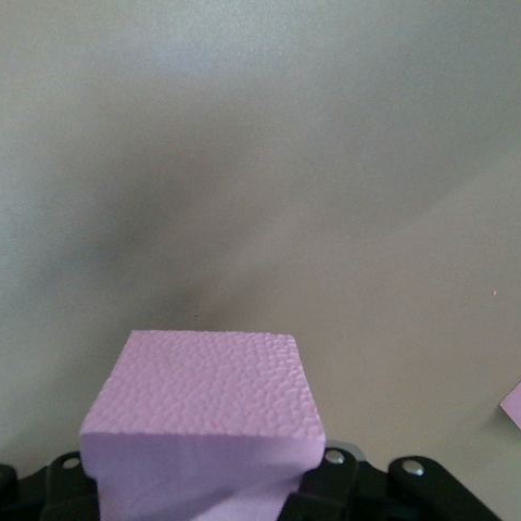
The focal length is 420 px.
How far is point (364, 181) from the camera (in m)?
0.268
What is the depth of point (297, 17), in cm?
22.7
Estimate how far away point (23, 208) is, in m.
0.258
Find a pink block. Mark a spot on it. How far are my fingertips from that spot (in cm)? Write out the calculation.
Where the fingertips would meet: at (212, 415), depth ≈ 16.4 cm
Pink block: at (202, 429), depth ≈ 10.2 cm
Ahead = object depth − fingertip depth = 10.2 − 16.4 = -6.2 cm
Right of the fingertips ≈ 0.2 cm
Down from the fingertips ≈ -1.9 cm
Straight-line distance = √(ahead² + right² + down²) = √((-6.2)² + 0.2² + (-1.9)²) = 6.5 cm
